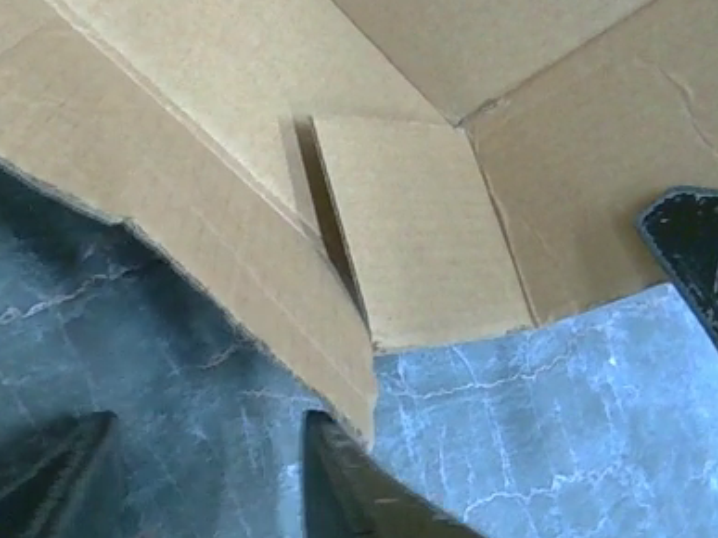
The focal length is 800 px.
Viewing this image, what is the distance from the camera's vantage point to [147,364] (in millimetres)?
157

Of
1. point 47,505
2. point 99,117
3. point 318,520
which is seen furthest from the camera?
point 99,117

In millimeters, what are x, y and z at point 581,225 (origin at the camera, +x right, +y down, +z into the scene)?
(50, -10, 198)

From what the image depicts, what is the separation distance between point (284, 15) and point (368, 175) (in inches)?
1.75

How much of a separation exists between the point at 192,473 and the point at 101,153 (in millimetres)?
66

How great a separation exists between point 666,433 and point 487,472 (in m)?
0.093

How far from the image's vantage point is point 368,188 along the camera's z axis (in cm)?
18.5

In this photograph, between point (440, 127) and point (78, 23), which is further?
point (440, 127)

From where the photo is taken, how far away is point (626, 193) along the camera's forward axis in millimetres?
192

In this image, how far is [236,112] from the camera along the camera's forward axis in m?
0.178

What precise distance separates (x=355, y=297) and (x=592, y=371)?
0.392 ft

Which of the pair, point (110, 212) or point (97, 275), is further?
point (97, 275)

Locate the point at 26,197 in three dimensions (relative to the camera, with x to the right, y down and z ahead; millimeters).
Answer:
(-65, -14, 151)

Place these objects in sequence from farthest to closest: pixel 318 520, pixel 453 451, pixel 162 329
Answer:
pixel 453 451, pixel 162 329, pixel 318 520

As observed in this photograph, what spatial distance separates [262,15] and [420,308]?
0.252 ft

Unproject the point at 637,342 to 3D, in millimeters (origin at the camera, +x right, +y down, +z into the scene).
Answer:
(91, 25, 287)

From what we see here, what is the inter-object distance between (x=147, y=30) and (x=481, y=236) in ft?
0.299

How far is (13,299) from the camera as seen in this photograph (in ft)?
0.466

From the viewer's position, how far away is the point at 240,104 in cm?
17.9

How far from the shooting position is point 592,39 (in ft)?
0.653

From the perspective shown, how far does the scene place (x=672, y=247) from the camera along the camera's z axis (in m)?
0.180

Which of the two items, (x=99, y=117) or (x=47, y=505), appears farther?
(x=99, y=117)

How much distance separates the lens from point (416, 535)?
9.1 cm
